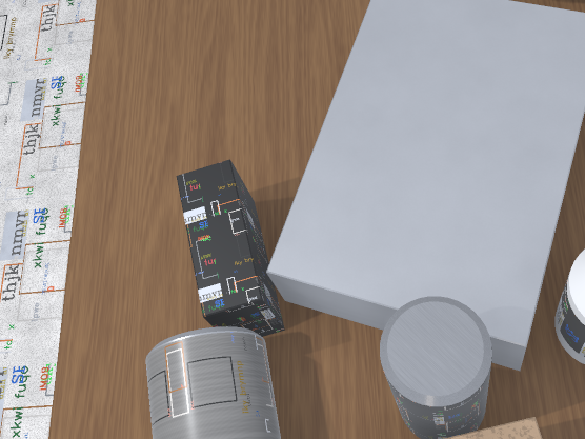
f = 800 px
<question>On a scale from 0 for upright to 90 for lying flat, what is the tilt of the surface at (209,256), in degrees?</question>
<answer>90</answer>
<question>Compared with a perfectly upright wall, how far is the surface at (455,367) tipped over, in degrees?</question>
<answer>90</answer>
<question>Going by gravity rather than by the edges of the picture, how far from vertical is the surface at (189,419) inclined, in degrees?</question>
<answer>83</answer>
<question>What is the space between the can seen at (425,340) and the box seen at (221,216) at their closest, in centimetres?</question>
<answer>8.5</answer>
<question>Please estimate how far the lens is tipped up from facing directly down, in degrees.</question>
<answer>26</answer>
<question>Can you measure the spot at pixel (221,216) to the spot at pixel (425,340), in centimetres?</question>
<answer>17.3</answer>
